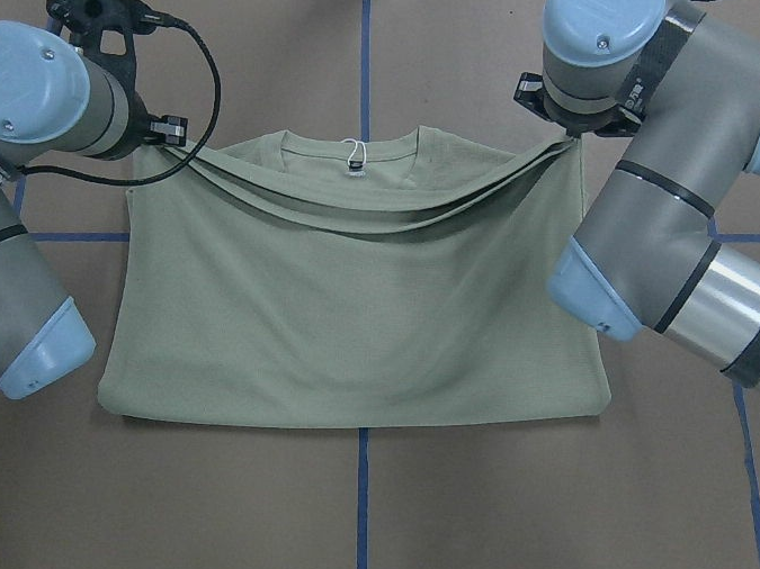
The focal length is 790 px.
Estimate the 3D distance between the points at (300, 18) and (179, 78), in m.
0.175
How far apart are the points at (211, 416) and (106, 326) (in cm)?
15.9
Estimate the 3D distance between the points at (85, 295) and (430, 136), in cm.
43.5
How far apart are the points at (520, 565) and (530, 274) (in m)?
0.307
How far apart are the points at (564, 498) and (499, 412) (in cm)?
10.8
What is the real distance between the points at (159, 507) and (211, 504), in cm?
5.2
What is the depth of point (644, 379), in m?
0.846
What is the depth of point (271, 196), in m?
0.891
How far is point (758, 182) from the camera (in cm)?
93.0
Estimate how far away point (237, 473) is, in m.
0.801
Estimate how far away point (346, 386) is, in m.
0.827
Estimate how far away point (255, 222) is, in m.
0.884
